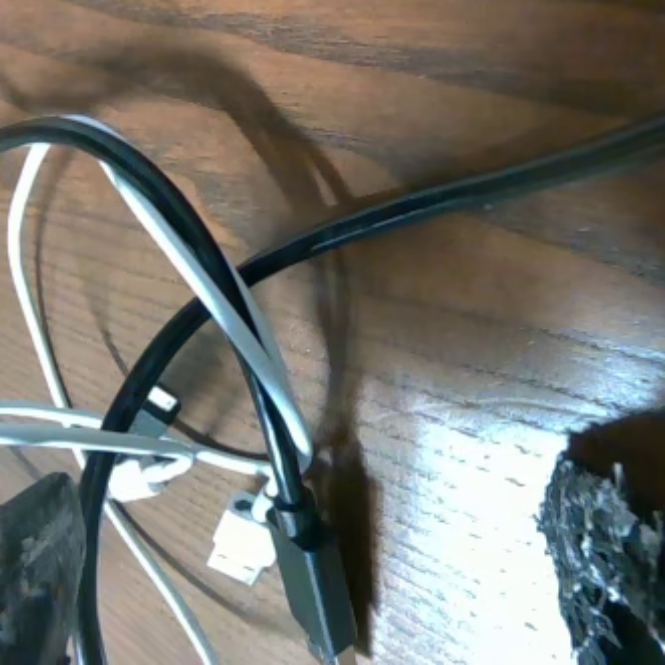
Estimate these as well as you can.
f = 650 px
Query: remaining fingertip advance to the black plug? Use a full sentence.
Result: The forward offset of the black plug from the gripper's fingertips along the tool axis is 1.7 centimetres.
